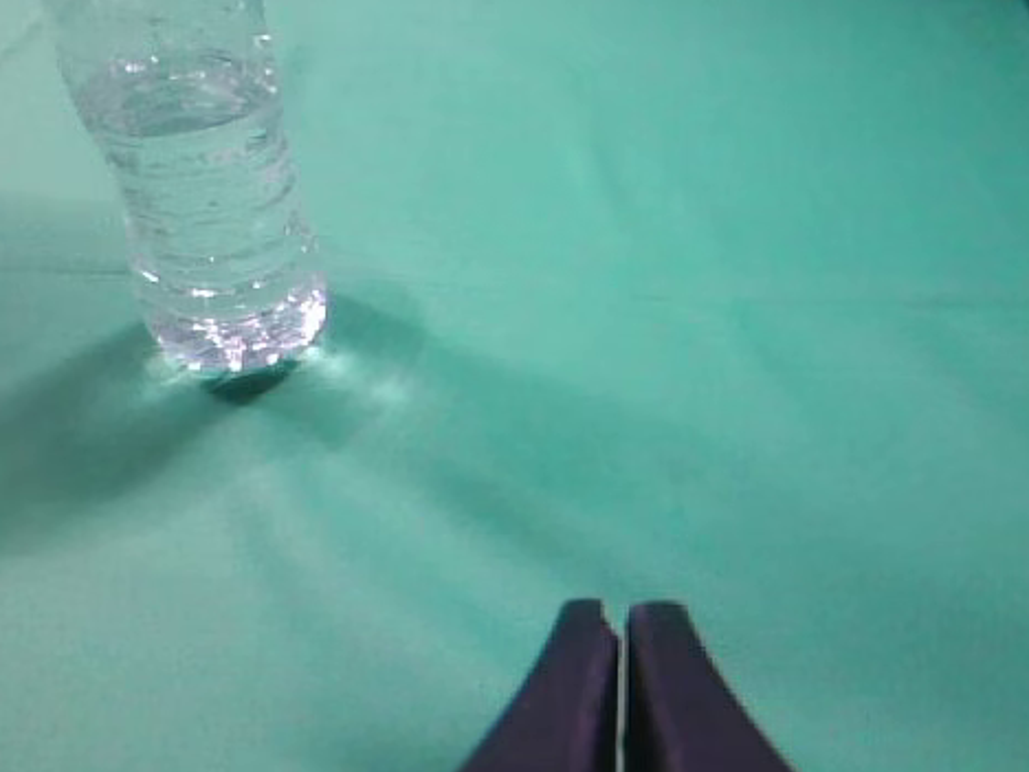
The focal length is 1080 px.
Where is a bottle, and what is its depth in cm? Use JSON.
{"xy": [150, 3], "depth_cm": 27.6}
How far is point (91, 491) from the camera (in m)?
0.312
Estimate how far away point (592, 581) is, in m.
0.280
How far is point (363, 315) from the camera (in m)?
0.373
